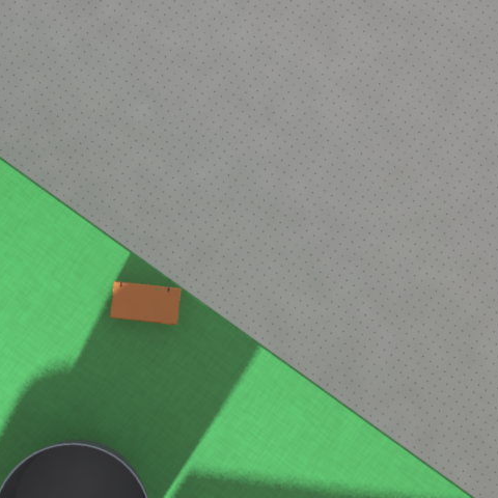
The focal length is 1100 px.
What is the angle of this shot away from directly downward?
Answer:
around 7 deg
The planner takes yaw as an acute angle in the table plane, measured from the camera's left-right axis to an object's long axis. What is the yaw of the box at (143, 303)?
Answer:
around 6 deg
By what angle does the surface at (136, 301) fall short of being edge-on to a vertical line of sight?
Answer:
around 90 deg
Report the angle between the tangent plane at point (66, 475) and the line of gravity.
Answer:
around 90 deg
